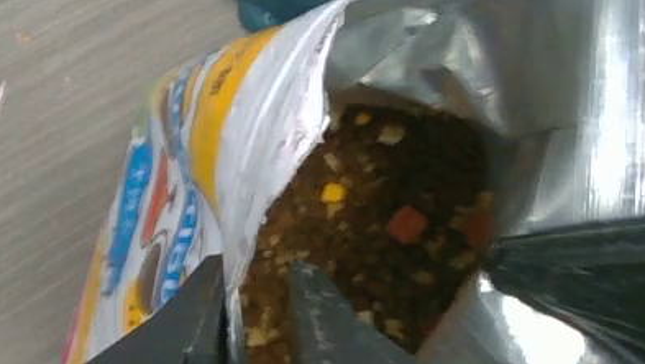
Prompt: What's the depth of the spot at pixel (2, 25) in this frame in centimeters?
Response: 41.2

Prompt: What's the depth of the spot at pixel (519, 31) in this frame in centimeters?
Response: 17.8

Prompt: What's the depth of the spot at pixel (192, 338) in this frame in centimeters?
Response: 9.5

Prompt: What's the depth of the spot at pixel (222, 274) in this frame in centimeters?
Response: 12.9

Prompt: What's the depth of the spot at pixel (192, 309) in this frame in centimeters?
Response: 10.8

Prompt: What's the depth of the spot at pixel (393, 353) in this frame in centimeters?
Response: 9.2

